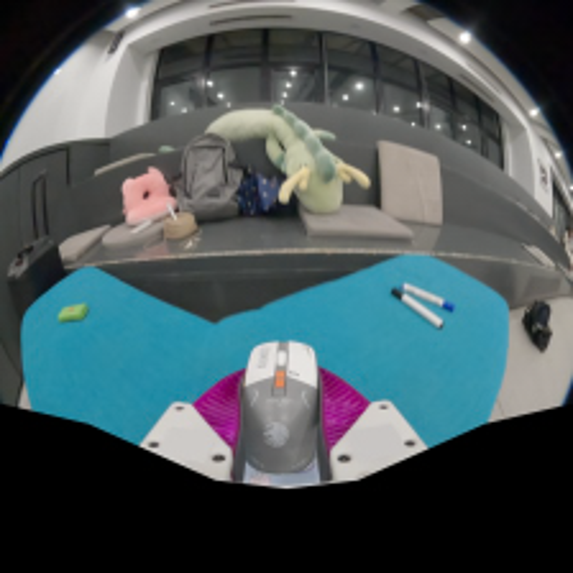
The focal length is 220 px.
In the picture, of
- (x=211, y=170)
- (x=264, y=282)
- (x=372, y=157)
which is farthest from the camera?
(x=372, y=157)

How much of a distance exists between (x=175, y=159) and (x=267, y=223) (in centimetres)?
67.4

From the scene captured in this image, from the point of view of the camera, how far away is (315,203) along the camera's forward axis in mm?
900

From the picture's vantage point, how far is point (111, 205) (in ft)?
3.304

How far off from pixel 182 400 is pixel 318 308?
29.5 cm

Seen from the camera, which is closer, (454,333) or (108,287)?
(454,333)

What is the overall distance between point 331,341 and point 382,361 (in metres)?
0.090

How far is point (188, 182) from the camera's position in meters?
0.889

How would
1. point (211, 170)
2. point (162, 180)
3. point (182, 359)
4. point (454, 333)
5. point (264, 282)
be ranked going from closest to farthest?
1. point (182, 359)
2. point (454, 333)
3. point (264, 282)
4. point (211, 170)
5. point (162, 180)

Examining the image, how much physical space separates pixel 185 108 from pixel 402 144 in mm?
2354

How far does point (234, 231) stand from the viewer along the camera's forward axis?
2.829 feet

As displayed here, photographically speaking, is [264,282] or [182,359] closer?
[182,359]

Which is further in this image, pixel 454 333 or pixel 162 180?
pixel 162 180

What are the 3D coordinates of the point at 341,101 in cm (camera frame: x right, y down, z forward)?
(64.7, -218.8, 189.4)

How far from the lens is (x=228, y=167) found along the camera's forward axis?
3.022ft

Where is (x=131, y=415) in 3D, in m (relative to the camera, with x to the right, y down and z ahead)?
(-0.209, 0.176, 0.204)

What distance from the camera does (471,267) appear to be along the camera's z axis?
74.3cm

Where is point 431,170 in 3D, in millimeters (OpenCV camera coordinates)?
(887, -712, 1020)

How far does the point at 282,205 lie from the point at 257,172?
0.779ft

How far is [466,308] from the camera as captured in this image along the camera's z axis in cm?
41.6

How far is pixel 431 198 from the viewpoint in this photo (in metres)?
1.083

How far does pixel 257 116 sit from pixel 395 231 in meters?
0.895

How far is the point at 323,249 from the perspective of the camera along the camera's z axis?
0.702 m
